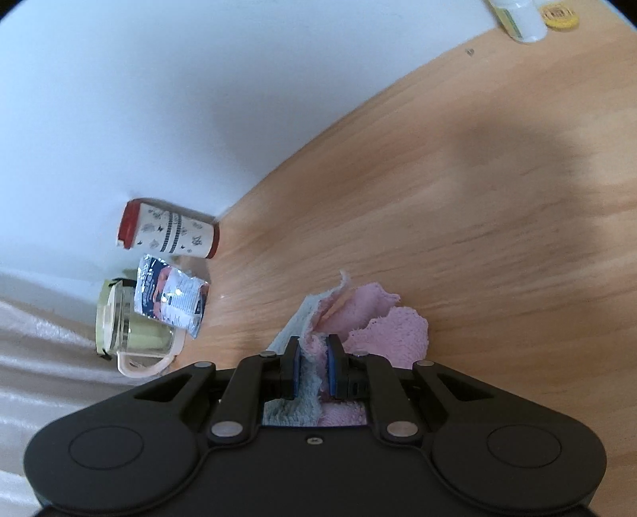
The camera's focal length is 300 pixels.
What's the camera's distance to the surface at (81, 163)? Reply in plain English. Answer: Roughly 11.0 inches.
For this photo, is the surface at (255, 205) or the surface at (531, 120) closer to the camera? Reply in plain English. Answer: Pretty sure it's the surface at (531, 120).
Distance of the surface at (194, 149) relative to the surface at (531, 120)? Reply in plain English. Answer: They're about 12.9 inches apart.
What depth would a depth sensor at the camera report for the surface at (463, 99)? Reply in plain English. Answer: It's about 6.9 inches away.
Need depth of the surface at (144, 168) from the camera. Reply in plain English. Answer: It's 12.7 inches away.
